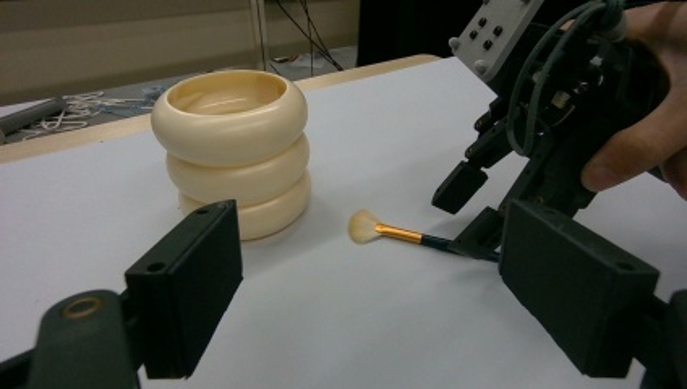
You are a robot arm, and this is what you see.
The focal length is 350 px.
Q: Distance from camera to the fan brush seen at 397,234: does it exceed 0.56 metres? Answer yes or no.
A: no
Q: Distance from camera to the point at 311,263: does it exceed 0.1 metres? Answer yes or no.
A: yes
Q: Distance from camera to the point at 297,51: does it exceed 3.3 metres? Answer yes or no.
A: no
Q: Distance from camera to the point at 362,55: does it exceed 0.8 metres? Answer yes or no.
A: yes
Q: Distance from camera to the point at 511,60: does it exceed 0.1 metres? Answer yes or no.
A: yes
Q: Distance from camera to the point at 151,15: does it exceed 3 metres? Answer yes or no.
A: no
